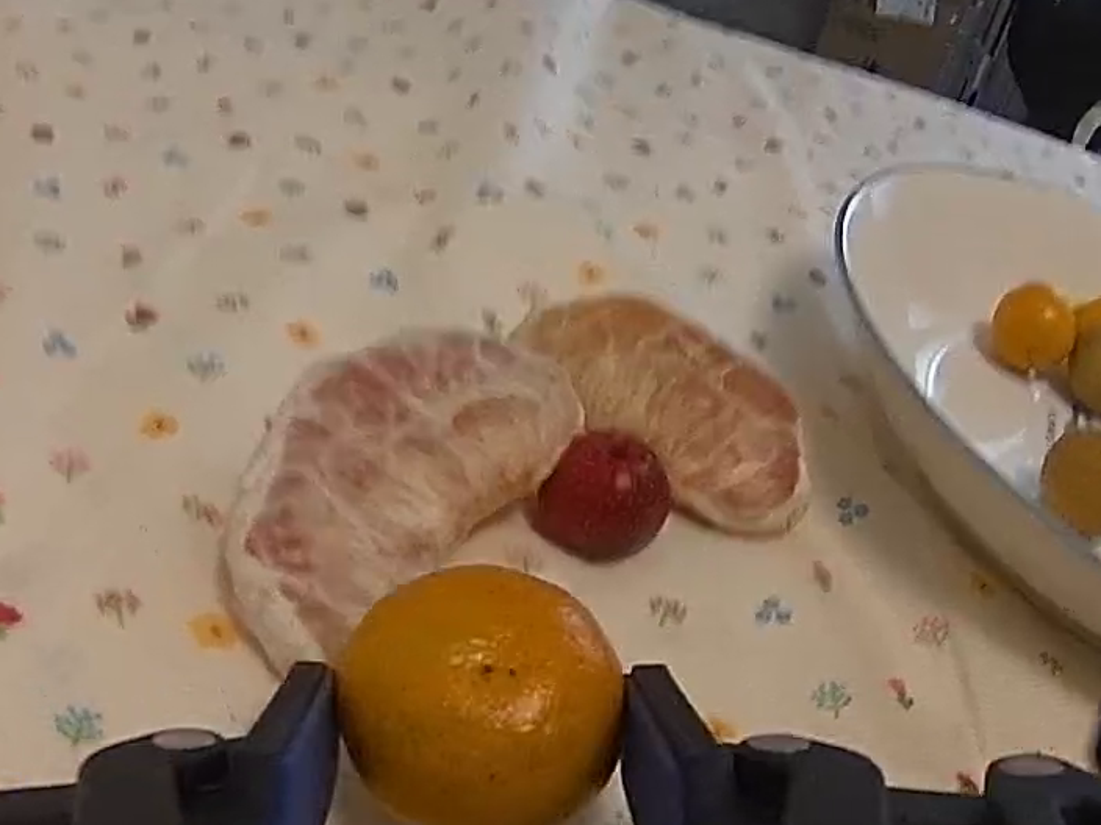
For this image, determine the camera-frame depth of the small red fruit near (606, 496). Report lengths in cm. 21.9 centimetres
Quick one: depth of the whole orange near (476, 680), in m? 0.140 metres
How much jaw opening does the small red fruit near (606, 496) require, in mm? 24 millimetres
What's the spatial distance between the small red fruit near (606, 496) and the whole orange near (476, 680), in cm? 8.4 centimetres
